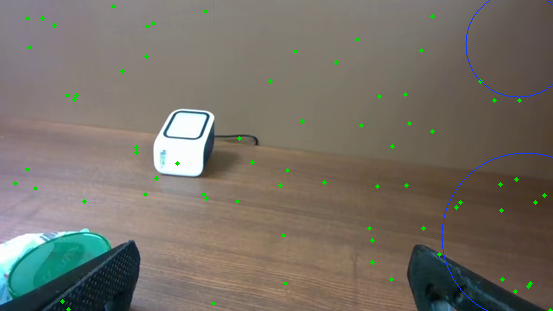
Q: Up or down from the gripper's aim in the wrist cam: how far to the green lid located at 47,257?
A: Down: 8.9 cm.
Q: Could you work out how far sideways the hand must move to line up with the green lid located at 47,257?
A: Left: 17.4 cm.
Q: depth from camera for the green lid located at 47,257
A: ~21.3 cm.
